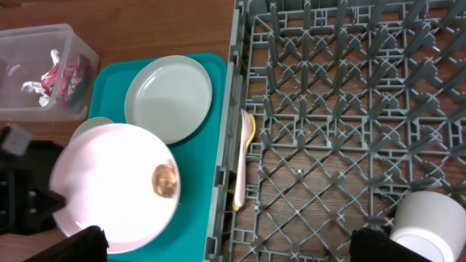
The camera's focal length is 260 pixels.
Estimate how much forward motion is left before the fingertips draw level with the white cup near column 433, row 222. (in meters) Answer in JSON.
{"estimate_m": 0.147}

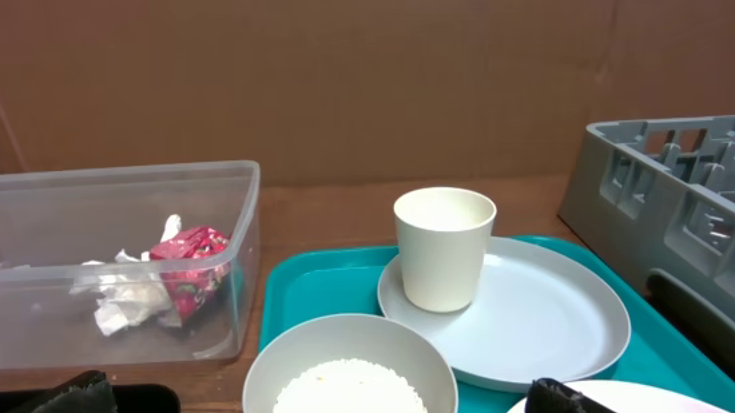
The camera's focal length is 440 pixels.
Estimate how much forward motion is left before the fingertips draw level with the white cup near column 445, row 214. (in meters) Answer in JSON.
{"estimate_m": 0.262}

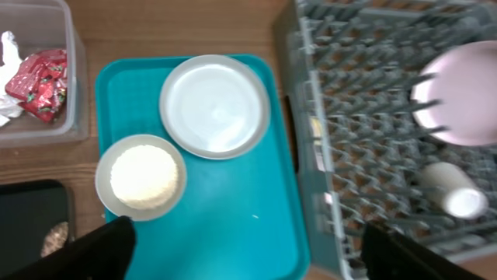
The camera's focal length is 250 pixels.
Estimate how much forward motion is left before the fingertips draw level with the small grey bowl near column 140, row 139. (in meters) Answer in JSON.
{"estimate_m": 0.267}

